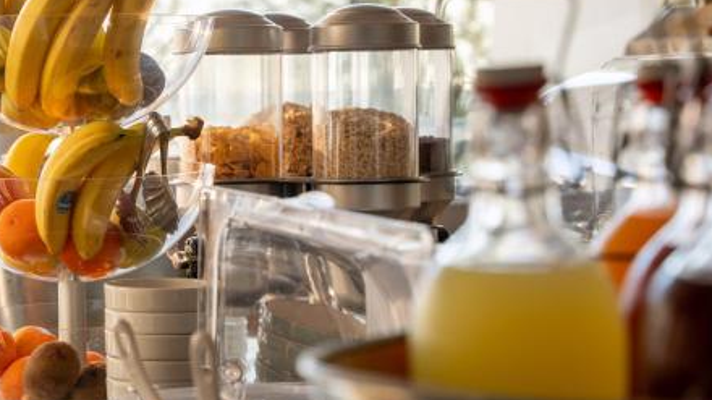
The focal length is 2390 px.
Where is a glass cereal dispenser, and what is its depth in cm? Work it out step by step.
Position in the image: (366, 109)
Edges: (360, 4), (372, 211)
Span in the image = √((372 - 360)² + (211 - 4)²) = 207 px
True span ≈ 23.8 cm
Distance = focal length · true span / span in the image = 2390 · 23.8 / 207 = 274.8 cm
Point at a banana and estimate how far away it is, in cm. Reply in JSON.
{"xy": [46, 23], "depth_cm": 250.6}
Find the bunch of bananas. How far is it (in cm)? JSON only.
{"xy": [63, 39], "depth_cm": 249.7}
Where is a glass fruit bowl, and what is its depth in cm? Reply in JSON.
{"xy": [68, 67], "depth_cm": 250.5}
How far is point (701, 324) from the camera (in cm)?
140.9
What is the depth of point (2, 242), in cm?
250.4
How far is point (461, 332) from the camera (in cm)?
141.9
